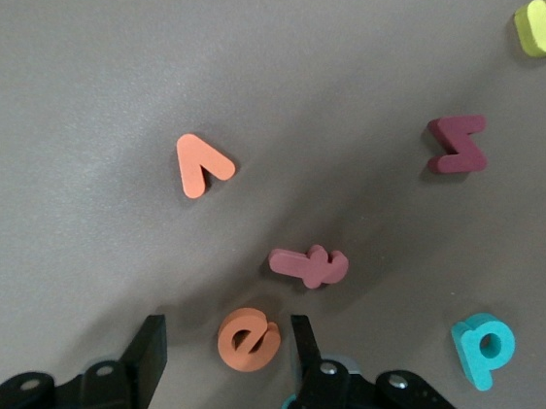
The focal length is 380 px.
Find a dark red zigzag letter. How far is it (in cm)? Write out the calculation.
Position in the image: (459, 144)
Opposite edges: (455, 116), (457, 173)
Size in the image = √((457 − 455)² + (173 − 116)²) = 57 px
Physical size ≈ 2.4 cm
Depth = focal length × physical size ÷ size in the image = 380 × 2.4 ÷ 57 = 16.0 cm
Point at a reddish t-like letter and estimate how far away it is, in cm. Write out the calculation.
Position in the image: (311, 266)
Opposite edges: (272, 271), (349, 263)
Size in the image = √((349 − 272)² + (271 − 263)²) = 77 px
Physical size ≈ 3.3 cm
Depth = focal length × physical size ÷ size in the image = 380 × 3.3 ÷ 77 = 16.3 cm
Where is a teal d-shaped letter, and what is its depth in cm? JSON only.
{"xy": [483, 347], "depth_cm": 17.7}
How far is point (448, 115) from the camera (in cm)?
16.6
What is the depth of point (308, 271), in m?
0.16
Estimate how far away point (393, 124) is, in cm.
16.4
